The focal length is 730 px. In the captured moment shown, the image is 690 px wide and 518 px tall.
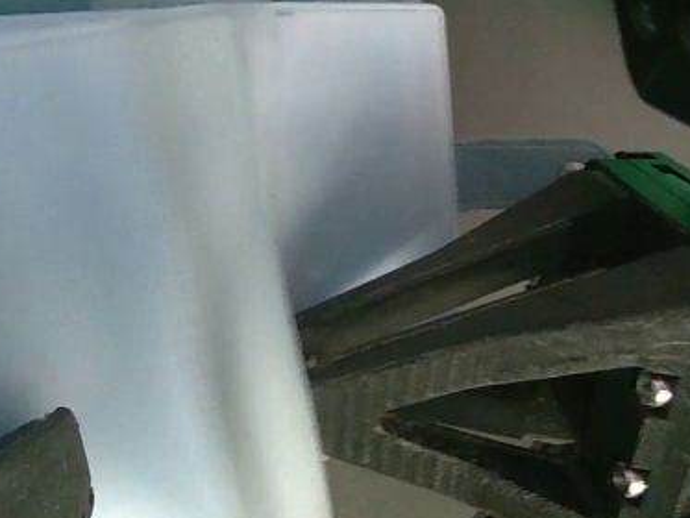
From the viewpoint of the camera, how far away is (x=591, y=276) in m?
0.131

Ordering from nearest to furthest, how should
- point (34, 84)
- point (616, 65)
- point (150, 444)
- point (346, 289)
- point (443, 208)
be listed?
point (34, 84) → point (150, 444) → point (346, 289) → point (443, 208) → point (616, 65)

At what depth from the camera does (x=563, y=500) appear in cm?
13.9

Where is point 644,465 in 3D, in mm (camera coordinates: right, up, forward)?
(54, -38, 130)

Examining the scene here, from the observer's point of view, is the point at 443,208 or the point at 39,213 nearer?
the point at 39,213

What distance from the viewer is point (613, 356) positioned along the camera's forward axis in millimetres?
120

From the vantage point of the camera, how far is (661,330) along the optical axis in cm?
11.7

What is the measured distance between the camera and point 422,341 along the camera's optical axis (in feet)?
0.431

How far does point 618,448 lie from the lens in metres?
0.134

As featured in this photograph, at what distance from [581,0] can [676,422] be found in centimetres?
22.6

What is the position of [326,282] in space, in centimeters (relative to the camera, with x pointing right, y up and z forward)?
(-0.4, -0.5, 15.8)

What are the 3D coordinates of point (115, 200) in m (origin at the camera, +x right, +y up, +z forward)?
(-0.032, 0.008, 0.106)

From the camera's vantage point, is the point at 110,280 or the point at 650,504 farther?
the point at 650,504

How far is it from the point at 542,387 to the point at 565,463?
0.054 feet

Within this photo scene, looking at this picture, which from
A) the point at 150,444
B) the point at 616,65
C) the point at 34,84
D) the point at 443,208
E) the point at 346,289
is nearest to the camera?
the point at 34,84

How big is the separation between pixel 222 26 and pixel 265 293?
4.7 cm

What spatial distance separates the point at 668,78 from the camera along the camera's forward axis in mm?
134

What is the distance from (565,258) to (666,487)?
0.167 ft

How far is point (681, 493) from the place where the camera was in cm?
12.8

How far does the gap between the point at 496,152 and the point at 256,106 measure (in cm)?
8.2

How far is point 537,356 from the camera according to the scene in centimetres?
12.3

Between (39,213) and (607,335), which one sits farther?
(607,335)

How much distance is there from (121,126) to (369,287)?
0.064 m
